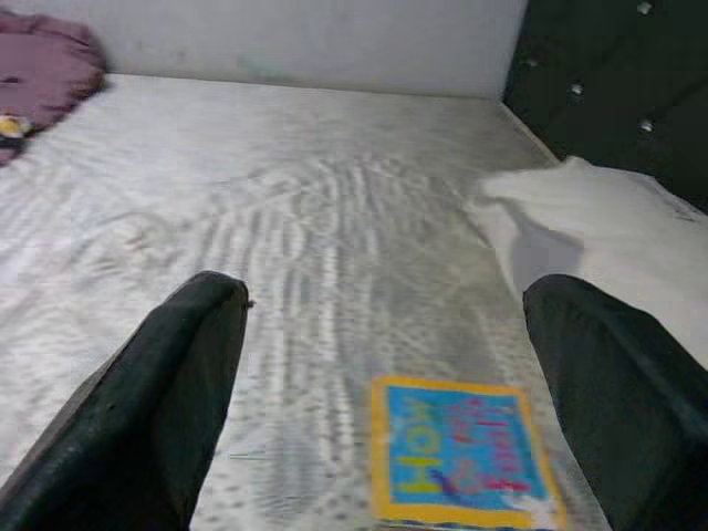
Input: Which is further into the scene, the book at column 458, row 464 or point column 381, row 353?
Output: Point column 381, row 353
Input: What's the camera depth reading for point column 664, row 332?
Output: 0.074 metres
Input: Say the depth of point column 652, row 261.
Output: 0.528 metres
Input: What distance is point column 295, row 194 from the camera at?
Output: 0.904 metres
Input: What's the depth to point column 516, row 448?
Output: 0.496 metres
